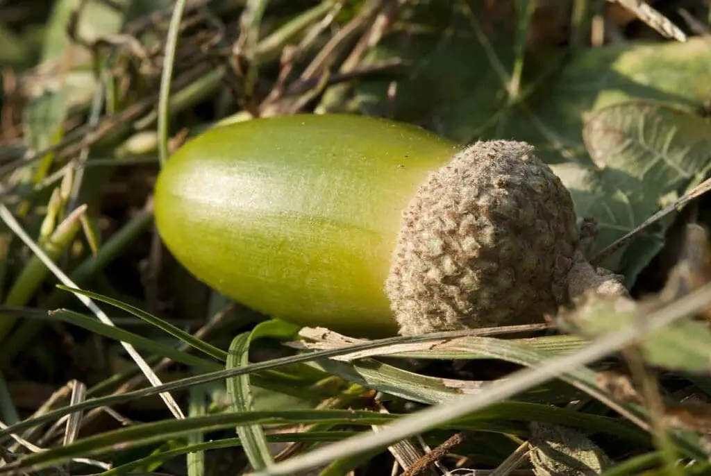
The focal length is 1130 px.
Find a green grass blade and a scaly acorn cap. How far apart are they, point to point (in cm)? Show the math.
Green grass blade: at (155, 322), depth ≈ 8.3 cm
Scaly acorn cap: at (483, 243), depth ≈ 7.9 cm
Gap in the image plane ≈ 2.4 cm
Depth gap = 8.3 - 7.9 = 0.4 cm
Total distance = √(gap in the image plane² + depth gap²) = √(2.4² + 0.4²) = 2.4 cm
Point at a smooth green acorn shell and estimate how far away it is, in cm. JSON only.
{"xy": [298, 212], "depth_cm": 8.6}
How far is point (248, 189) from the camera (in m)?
0.089
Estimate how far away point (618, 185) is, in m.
0.096
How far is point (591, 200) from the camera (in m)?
0.095
